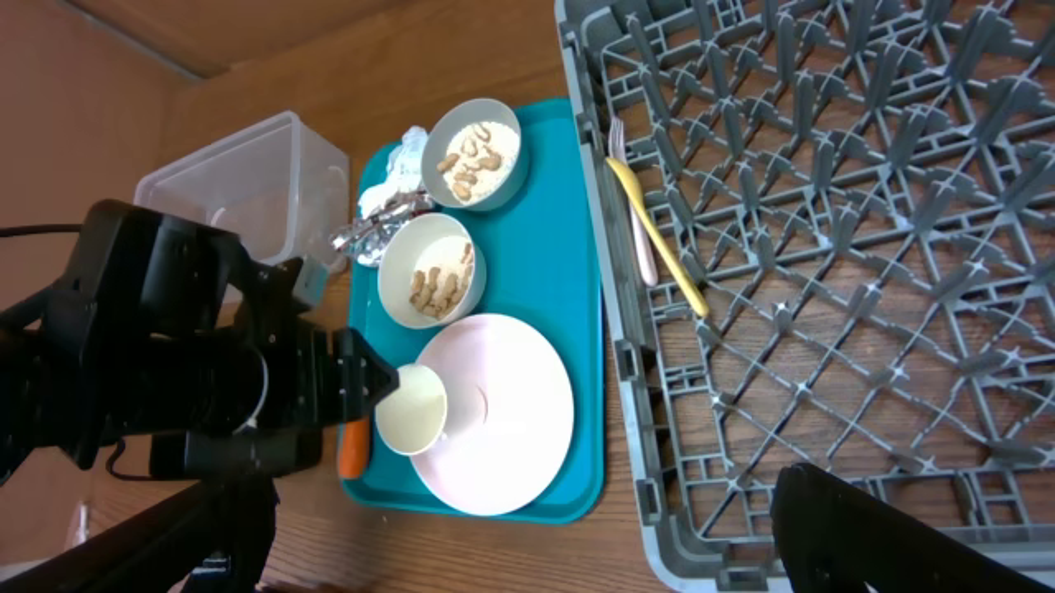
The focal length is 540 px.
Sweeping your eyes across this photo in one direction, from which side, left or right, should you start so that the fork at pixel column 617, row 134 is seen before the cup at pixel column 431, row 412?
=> Right
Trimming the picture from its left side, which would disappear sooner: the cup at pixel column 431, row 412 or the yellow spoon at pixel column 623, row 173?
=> The cup
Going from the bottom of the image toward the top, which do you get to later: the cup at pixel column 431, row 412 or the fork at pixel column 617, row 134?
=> The fork
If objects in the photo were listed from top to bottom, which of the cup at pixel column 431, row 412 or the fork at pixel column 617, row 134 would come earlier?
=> The fork
